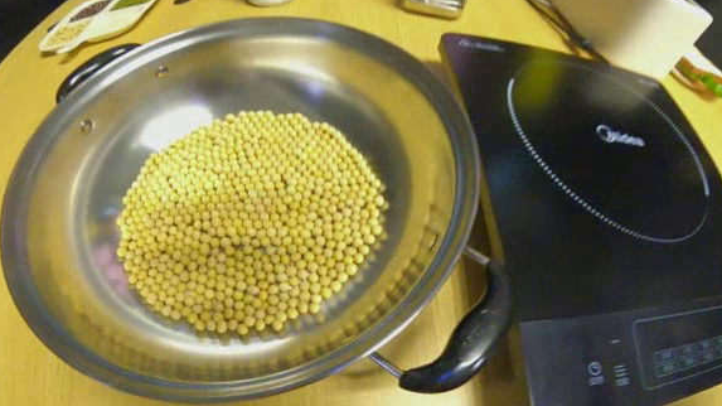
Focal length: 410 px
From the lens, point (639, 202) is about 0.243 m away.
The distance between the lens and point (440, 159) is 0.233 m.
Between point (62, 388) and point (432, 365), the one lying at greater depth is point (62, 388).
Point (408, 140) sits 0.263 m from the camera.
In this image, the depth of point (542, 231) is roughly 0.224 m.
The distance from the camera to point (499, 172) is 0.247 m.
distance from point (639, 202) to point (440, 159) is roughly 0.156 m
